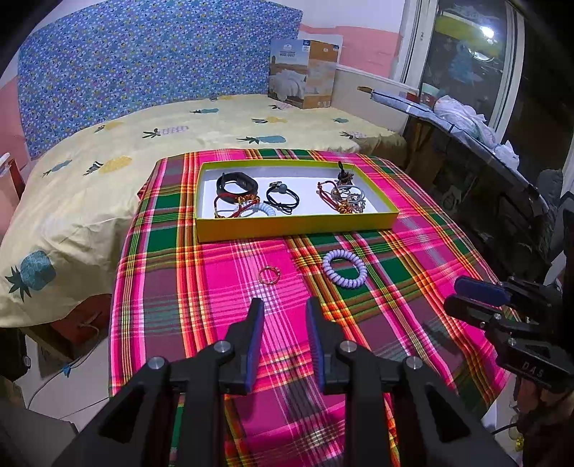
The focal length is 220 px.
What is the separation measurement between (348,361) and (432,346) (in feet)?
0.62

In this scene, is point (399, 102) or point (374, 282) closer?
point (374, 282)

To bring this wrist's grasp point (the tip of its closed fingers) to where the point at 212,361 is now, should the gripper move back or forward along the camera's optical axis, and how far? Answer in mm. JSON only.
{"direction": "back", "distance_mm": 62}

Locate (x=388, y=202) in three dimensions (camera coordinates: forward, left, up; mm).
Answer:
(312, -164, 68)

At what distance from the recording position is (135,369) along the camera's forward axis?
0.13 metres

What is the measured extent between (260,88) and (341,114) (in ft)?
2.08

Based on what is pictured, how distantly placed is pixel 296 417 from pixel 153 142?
33.46 inches

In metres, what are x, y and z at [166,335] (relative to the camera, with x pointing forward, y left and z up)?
(0.160, 0.101, -0.076)

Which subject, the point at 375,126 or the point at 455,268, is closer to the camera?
the point at 455,268

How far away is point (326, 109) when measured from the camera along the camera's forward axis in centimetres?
133.3

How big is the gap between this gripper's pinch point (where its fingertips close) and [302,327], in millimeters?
71

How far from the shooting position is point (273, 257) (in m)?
0.24

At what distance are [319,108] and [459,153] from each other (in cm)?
98.0

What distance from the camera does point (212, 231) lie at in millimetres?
234

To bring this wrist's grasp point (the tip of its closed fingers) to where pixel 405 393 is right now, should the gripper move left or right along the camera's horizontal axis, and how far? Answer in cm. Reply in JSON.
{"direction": "right", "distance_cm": 4.1}

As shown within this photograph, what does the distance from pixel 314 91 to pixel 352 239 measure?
140.3 cm

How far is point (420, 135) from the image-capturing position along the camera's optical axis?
0.80m

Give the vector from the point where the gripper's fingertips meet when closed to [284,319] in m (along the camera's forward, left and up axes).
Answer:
(0.062, -0.001, -0.031)

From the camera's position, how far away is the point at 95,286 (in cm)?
38.1

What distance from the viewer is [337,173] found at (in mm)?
392

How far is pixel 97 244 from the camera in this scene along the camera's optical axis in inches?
13.52

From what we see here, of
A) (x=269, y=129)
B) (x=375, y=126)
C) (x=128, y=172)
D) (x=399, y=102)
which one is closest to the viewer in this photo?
(x=128, y=172)

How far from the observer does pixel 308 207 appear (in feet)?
1.03

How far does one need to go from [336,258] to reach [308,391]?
0.15 m

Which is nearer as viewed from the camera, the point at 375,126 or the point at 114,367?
the point at 114,367

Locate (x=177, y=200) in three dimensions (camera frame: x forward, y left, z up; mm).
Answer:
(288, 153, 67)

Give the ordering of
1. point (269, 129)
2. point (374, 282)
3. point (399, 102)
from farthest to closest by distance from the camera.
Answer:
point (269, 129) → point (399, 102) → point (374, 282)
